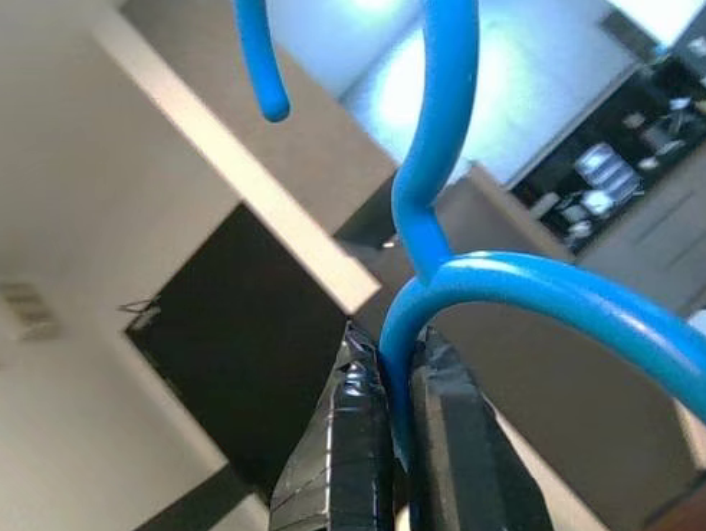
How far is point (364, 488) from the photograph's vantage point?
2.56 inches

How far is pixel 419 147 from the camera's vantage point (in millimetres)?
80

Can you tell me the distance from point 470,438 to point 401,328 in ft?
0.07

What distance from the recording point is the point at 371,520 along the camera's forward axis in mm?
62

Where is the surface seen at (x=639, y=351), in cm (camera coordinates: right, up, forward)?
(3.1, -0.9, 6.4)

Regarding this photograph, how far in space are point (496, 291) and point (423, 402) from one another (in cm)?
1.8

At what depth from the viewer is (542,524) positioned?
0.07 m

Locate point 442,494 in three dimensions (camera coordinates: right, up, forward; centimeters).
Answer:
(1.0, -2.6, 6.7)

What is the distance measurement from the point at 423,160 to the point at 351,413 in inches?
1.38

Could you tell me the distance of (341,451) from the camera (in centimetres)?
6.9

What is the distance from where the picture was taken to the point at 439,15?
73mm

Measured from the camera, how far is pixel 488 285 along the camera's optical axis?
0.07 meters

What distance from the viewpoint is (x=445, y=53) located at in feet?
0.24

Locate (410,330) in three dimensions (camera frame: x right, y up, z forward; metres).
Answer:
(0.009, -0.010, 0.088)

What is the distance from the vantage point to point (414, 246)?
0.09 meters
